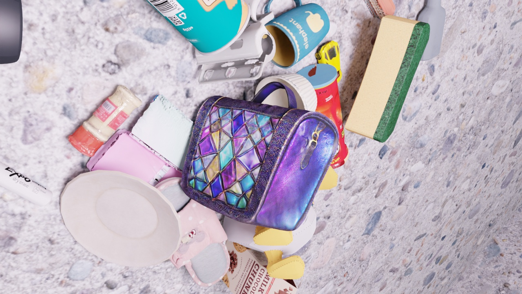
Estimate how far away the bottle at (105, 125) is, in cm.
53.0
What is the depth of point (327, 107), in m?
0.732
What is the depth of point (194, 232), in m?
0.646
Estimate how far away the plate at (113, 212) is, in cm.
57.5
